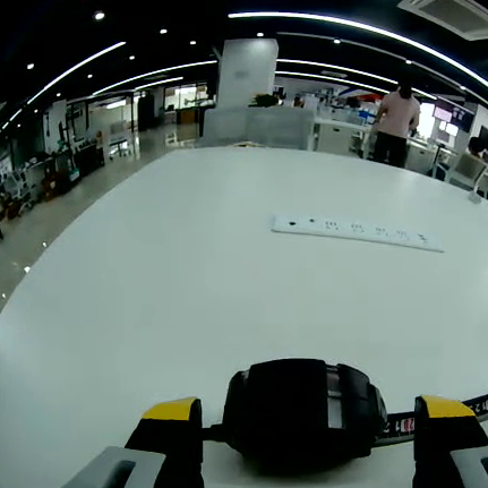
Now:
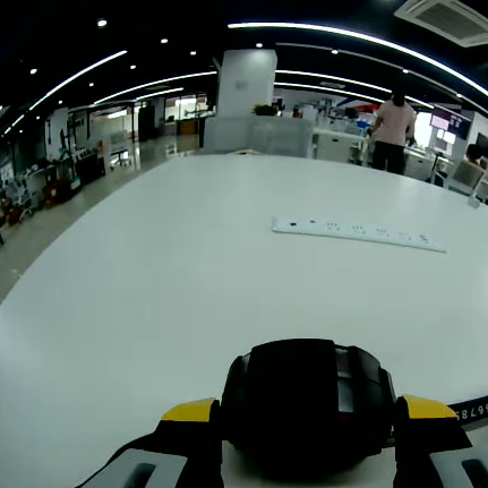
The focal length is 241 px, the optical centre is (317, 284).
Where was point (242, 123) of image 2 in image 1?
[242, 114]
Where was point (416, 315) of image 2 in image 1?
[410, 319]
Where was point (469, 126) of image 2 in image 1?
[472, 118]
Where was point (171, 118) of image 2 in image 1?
[171, 107]
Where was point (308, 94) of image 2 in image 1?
[309, 83]
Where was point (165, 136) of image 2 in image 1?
[165, 125]
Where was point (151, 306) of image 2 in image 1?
[152, 310]
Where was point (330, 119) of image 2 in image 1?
[331, 108]
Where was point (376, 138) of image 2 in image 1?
[378, 129]
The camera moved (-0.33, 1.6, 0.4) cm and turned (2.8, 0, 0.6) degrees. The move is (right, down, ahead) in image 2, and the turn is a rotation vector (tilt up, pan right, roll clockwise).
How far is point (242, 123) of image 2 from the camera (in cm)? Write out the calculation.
Match in image 1: (242, 114)
Lens distortion: too large to triangulate
Depth by eye ~ 78.5 cm
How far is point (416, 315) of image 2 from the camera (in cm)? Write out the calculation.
Match in image 1: (410, 319)
Lens distortion: too large to triangulate
Depth by eye ~ 24.1 cm
